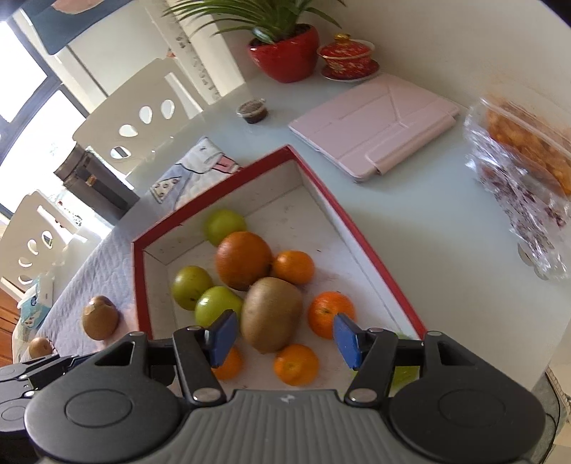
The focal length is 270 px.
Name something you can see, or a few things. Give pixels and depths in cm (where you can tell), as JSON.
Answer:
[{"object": "pink case", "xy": [375, 121], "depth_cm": 35.3}, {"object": "red plant pot", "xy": [286, 54], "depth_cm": 42.4}, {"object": "snack bag", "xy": [525, 171]}, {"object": "kiwi", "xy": [271, 314], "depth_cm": 21.3}, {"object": "box", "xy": [141, 282], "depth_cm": 26.4}]

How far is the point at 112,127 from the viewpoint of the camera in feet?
1.752

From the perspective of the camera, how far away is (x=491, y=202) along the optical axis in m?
0.255

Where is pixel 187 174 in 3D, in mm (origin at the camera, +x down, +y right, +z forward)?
(-124, -156, 390)

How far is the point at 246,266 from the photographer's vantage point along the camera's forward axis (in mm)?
243

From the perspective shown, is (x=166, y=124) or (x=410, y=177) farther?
(x=166, y=124)

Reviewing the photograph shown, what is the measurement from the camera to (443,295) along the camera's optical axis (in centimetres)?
23.2

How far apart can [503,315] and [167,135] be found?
0.801m

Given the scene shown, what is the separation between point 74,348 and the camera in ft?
1.090

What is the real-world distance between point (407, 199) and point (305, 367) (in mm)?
224

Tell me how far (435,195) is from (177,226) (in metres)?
0.314

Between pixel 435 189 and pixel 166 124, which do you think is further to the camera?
pixel 166 124

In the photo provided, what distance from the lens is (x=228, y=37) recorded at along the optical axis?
0.459 metres

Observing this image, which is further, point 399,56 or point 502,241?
point 399,56

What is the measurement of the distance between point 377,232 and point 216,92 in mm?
801

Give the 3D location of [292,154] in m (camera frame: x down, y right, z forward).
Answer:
(-0.107, 0.007, 0.276)

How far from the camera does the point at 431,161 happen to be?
1.008ft

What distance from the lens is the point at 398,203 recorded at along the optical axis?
0.295m
